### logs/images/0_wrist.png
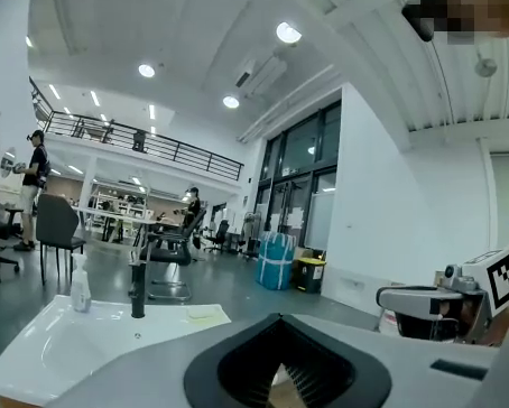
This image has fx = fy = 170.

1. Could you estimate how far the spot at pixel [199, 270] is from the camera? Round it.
The camera is 3.0 meters from the spot at pixel [199, 270].
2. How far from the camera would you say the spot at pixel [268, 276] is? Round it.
About 2.5 meters from the camera.
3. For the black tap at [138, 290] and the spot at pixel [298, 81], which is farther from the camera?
The spot at pixel [298, 81], I'd say.
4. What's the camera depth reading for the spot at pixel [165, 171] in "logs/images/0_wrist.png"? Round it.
The spot at pixel [165, 171] in "logs/images/0_wrist.png" sits about 5.8 meters away.
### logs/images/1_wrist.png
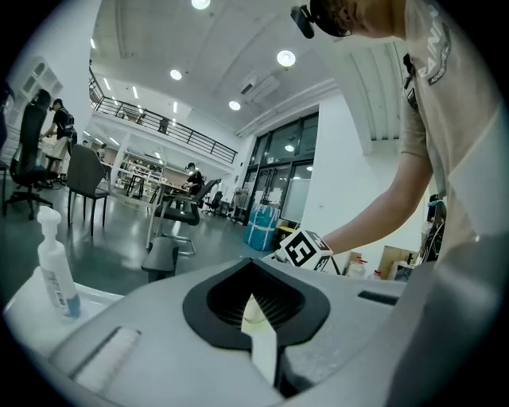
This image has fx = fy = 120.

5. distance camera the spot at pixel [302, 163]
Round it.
3.6 meters, roughly.
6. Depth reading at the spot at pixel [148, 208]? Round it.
It's about 2.6 meters away.
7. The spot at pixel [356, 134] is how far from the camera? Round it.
I'd estimate 2.0 meters.
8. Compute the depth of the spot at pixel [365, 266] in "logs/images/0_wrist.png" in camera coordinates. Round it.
Roughly 2.1 meters.
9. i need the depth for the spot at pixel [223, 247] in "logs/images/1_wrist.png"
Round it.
Close to 2.0 meters.
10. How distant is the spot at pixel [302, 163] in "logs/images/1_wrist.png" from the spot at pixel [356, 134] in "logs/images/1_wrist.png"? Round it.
Approximately 1.8 meters.
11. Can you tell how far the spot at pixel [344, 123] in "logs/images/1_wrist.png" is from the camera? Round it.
Approximately 2.3 meters.
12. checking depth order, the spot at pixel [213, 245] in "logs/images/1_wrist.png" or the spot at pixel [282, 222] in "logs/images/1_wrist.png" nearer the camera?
The spot at pixel [213, 245] in "logs/images/1_wrist.png" is closer.
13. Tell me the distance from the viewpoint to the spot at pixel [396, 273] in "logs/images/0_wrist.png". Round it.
The depth is 1.7 meters.
